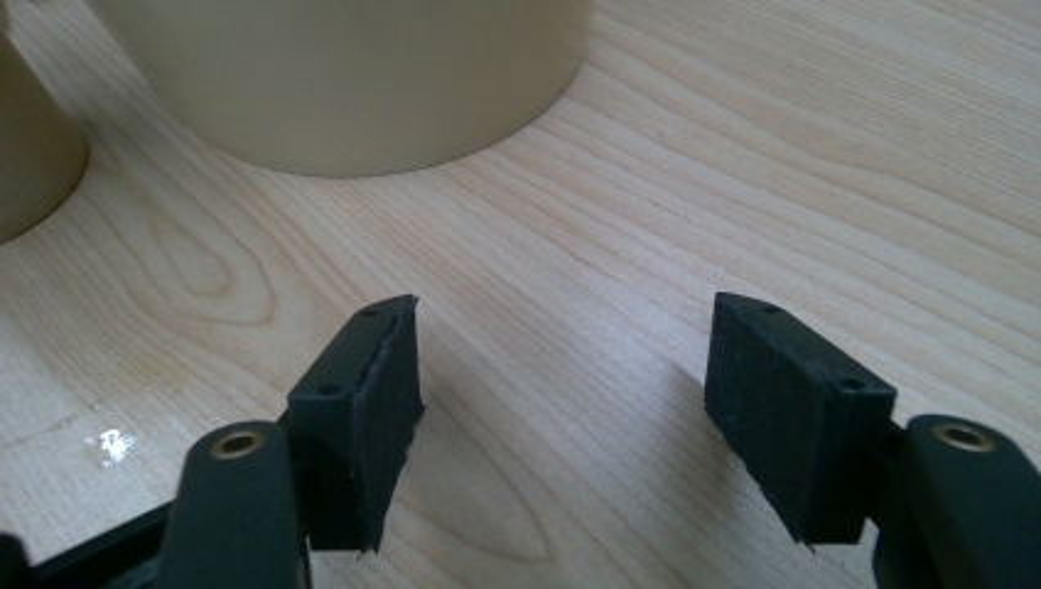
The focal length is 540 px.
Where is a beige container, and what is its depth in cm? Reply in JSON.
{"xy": [357, 74], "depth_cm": 11.3}
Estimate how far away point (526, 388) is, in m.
0.108
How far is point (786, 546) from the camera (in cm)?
9.3
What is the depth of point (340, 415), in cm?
6.1
